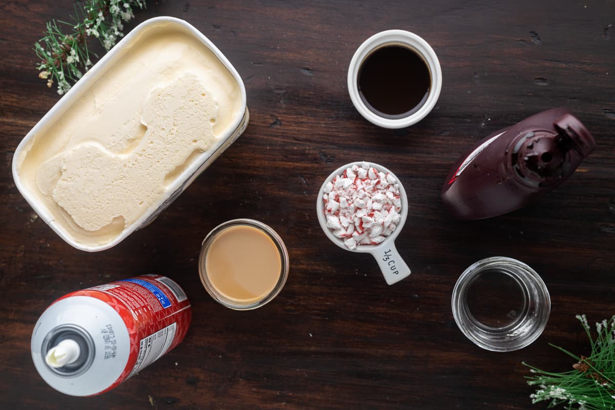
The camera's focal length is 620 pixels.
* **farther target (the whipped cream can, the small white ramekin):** The small white ramekin
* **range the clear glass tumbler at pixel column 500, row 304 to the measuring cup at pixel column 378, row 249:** 11.8 centimeters
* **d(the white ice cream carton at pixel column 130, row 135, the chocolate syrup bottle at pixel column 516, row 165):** 25.6 centimeters
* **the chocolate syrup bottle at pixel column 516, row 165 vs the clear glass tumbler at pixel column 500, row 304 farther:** The clear glass tumbler
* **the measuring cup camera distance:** 45.5 centimeters
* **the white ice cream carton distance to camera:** 42.9 centimeters
